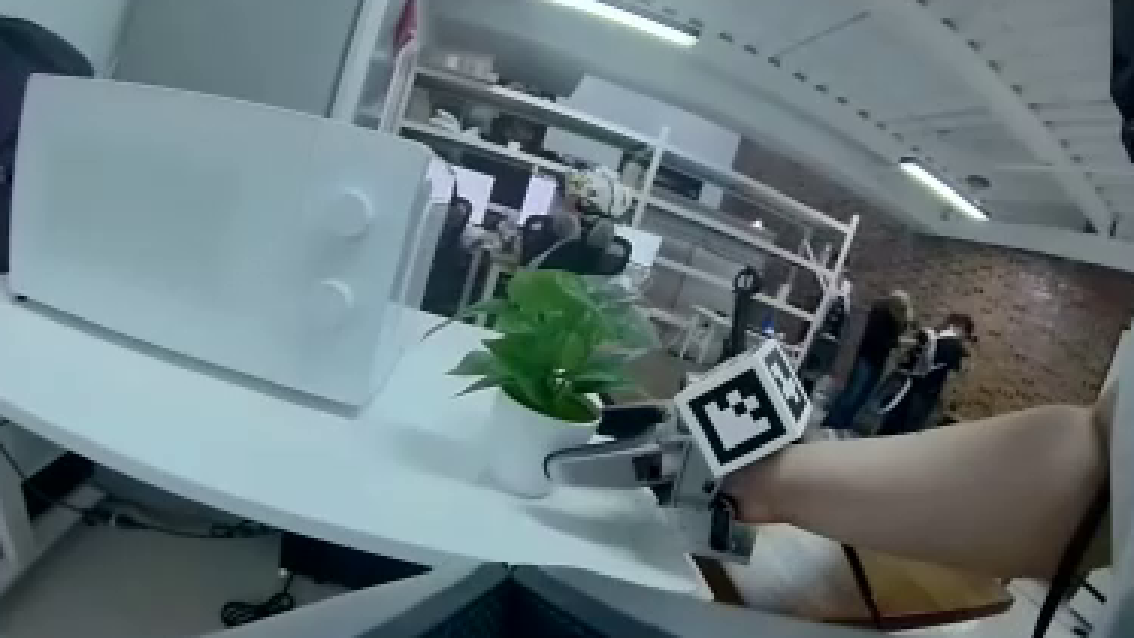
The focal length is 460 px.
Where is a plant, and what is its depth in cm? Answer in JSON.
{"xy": [567, 337], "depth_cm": 35.5}
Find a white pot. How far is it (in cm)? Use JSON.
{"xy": [527, 439], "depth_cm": 36.6}
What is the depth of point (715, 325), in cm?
354.0
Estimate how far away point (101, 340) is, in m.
0.380
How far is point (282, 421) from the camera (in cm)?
37.6
